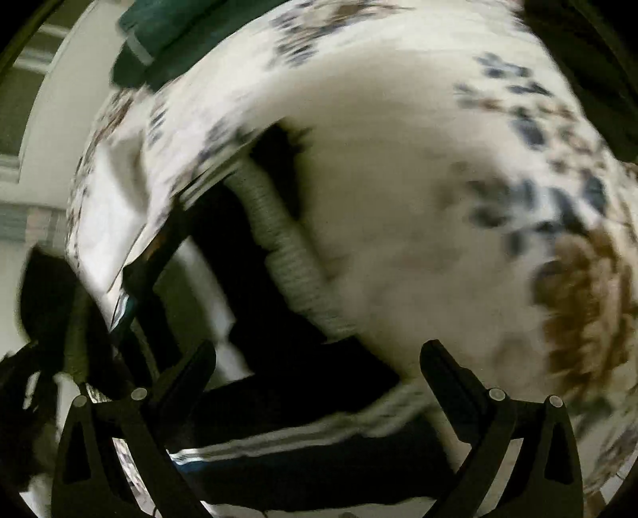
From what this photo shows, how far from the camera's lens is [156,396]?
60 millimetres

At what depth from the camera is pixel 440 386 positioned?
75 millimetres

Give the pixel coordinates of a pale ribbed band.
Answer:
(290,246)

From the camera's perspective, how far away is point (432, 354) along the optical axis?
0.268ft
